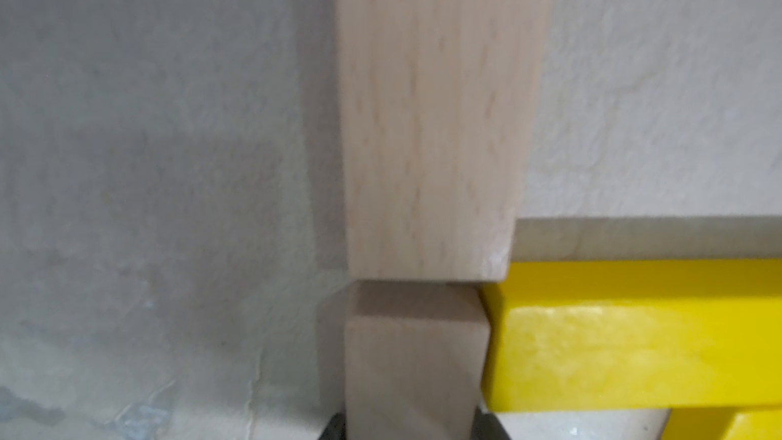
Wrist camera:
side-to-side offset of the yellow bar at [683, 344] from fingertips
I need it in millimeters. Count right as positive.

54

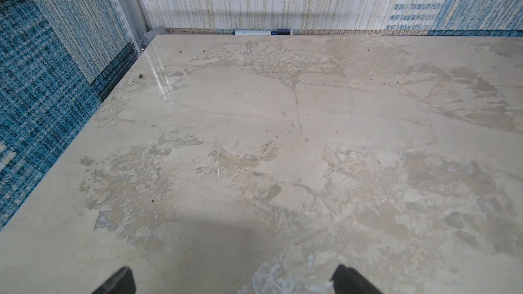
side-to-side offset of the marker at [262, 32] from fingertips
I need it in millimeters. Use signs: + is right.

37

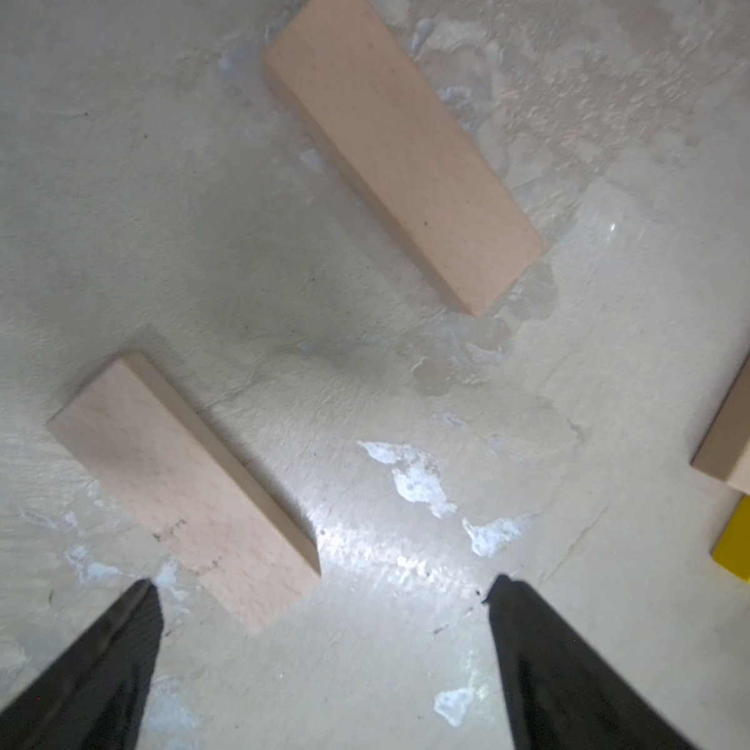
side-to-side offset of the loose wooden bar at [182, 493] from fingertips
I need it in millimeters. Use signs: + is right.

-47

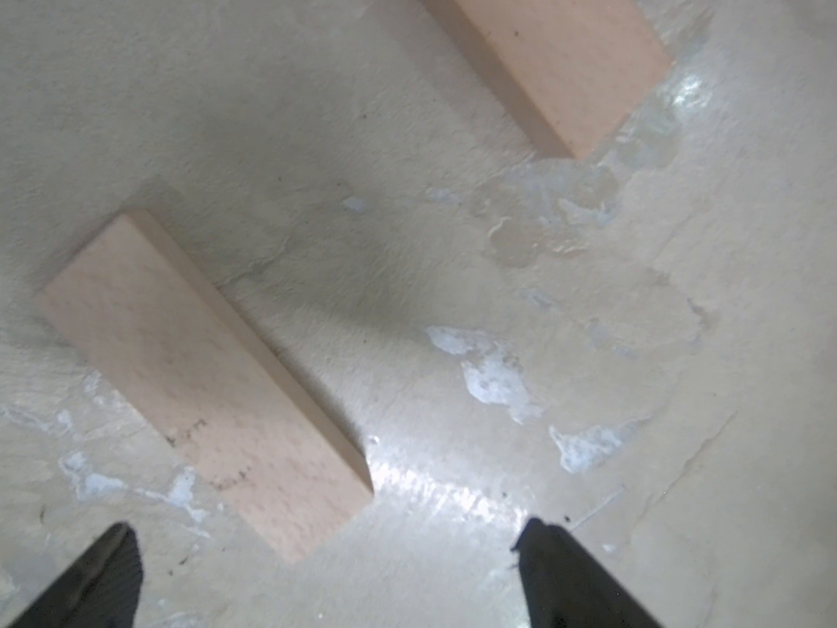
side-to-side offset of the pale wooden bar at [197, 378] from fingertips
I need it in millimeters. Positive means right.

-36

